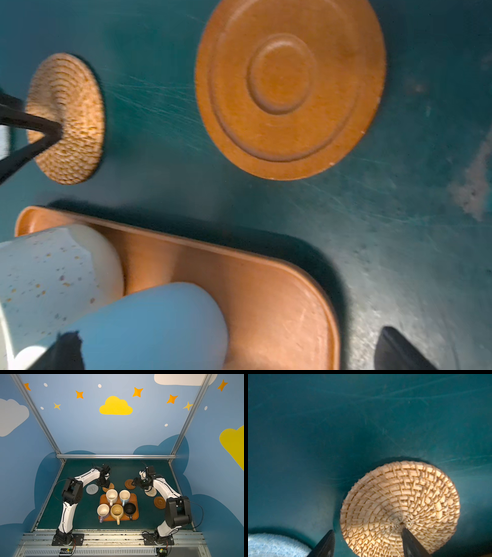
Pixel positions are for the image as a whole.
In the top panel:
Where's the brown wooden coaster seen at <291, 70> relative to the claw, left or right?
The answer is right.
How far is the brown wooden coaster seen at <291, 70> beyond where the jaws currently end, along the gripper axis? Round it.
13 centimetres more.
